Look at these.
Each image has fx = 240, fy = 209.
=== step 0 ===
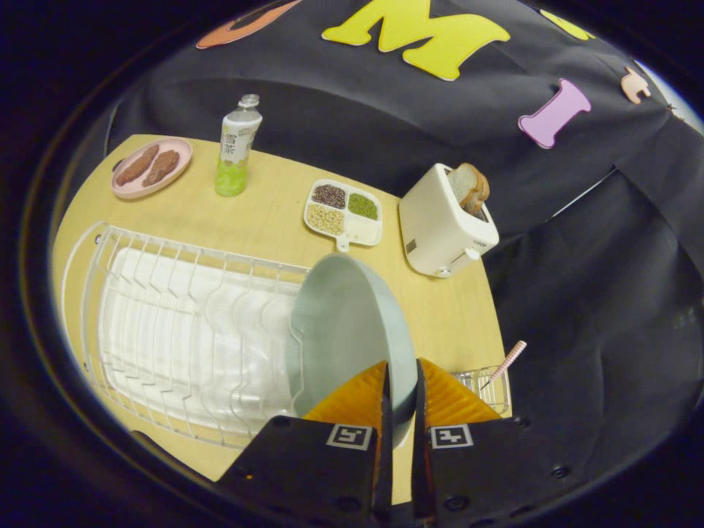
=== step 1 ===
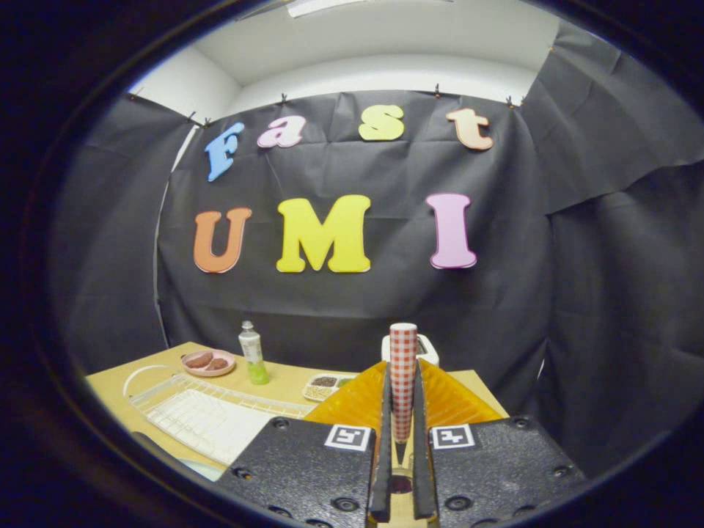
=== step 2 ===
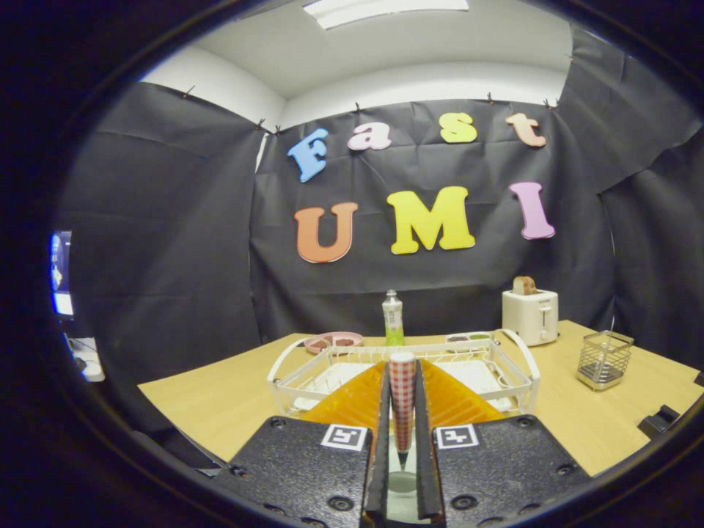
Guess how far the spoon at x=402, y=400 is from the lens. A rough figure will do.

109mm

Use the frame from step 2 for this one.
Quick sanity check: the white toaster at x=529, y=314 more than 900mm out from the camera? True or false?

false

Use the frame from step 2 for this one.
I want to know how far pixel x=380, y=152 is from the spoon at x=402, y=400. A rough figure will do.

1191mm

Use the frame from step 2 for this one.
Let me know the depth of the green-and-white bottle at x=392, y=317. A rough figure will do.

690mm

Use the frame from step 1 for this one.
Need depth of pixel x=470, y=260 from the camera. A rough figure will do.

739mm

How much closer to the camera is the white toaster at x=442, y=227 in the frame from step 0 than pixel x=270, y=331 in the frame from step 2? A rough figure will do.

748mm

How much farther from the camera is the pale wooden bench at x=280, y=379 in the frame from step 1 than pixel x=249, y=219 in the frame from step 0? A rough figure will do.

233mm

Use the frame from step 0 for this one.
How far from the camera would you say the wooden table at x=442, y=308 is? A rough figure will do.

490mm

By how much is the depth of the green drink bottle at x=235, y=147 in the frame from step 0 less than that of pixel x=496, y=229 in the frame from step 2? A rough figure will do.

528mm

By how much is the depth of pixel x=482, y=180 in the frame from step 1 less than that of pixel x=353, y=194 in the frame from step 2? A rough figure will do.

347mm

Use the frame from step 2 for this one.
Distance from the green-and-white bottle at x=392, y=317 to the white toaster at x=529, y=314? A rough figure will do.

402mm

